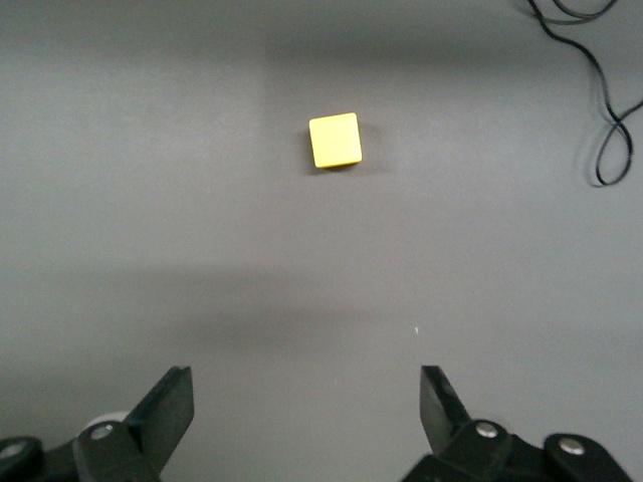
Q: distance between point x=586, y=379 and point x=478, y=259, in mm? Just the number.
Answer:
213
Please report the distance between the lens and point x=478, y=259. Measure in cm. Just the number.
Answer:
47.3
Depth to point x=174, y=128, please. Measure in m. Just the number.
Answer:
0.464
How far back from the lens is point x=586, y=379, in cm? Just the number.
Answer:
49.2
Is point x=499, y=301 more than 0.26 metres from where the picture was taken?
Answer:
Yes.
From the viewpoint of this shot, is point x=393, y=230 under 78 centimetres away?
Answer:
Yes.
